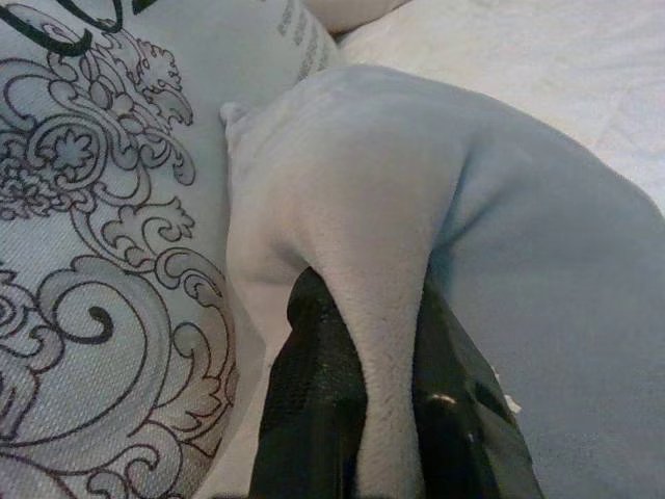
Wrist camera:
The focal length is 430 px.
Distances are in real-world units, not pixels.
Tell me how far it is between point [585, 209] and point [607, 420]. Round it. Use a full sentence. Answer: The vector from point [585, 209] to point [607, 420] has a length of 6 centimeters.
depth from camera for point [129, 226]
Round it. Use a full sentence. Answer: Along the camera's viewing axis, point [129, 226] is 16 centimeters out.
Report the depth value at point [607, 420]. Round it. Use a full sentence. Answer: The camera is separated from point [607, 420] by 9 centimeters.
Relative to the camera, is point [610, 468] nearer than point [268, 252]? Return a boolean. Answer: true
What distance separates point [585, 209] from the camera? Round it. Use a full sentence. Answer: From where the picture was taken, point [585, 209] is about 12 centimeters away.
